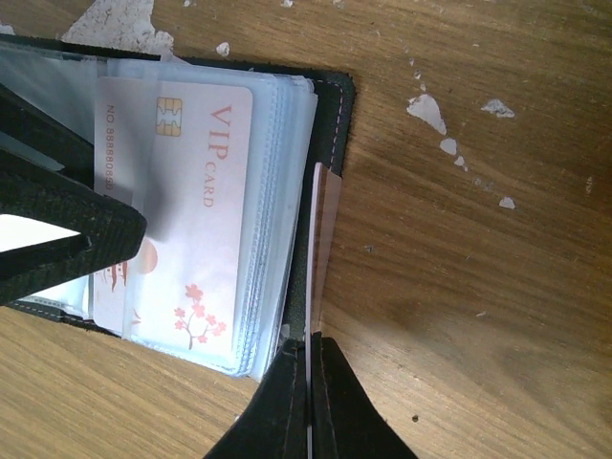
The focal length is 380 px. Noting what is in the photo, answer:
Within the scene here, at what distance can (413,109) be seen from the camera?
0.11m

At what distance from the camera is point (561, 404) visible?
0.11 meters

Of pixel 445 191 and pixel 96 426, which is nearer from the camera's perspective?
pixel 445 191

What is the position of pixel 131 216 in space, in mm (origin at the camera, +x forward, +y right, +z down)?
(105, -50, -4)

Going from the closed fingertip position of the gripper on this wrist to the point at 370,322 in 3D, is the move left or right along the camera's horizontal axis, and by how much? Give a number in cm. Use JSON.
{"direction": "right", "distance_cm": 2.0}

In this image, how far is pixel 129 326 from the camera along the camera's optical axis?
130mm

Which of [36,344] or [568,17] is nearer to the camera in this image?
[568,17]

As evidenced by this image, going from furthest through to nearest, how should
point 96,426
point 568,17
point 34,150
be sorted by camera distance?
point 96,426 → point 34,150 → point 568,17

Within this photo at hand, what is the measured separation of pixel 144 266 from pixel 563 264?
129 millimetres

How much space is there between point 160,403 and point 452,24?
0.17 meters

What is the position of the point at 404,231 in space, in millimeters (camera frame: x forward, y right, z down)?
(116, 30, 0)

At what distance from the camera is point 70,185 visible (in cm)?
9.0

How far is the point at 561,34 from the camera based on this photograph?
0.10 m

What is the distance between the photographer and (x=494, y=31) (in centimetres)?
10.2

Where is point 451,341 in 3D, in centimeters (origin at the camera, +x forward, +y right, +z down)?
(11.7, 4.5, 3.5)

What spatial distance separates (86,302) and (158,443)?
0.217ft

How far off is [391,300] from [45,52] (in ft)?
0.47

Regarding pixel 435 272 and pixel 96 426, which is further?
pixel 96 426

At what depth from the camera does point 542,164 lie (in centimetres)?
10.4

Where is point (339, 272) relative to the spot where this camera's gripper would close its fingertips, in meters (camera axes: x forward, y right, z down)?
(0.027, 0.010, -0.020)

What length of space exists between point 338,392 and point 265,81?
0.275 feet

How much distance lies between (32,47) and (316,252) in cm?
12.5

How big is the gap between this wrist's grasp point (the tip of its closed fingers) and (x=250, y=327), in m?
0.03

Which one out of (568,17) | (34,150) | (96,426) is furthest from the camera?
(96,426)

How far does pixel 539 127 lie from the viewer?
10.3 centimetres

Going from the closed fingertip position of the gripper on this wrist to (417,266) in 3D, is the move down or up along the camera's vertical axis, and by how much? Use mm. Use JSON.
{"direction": "up", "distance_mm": 22}

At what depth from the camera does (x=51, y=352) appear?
0.16 metres
